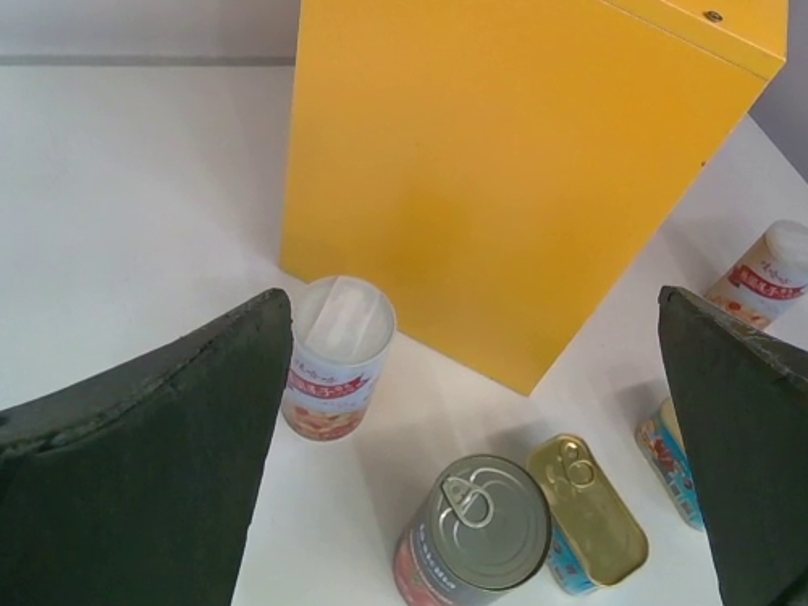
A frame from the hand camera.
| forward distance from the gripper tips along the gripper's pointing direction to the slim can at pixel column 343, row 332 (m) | 0.117 |
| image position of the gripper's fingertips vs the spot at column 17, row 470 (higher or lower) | higher |
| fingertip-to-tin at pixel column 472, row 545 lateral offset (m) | 0.004 to the left |
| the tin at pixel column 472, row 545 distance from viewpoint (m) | 0.344 |
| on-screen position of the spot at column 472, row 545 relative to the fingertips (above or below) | below |
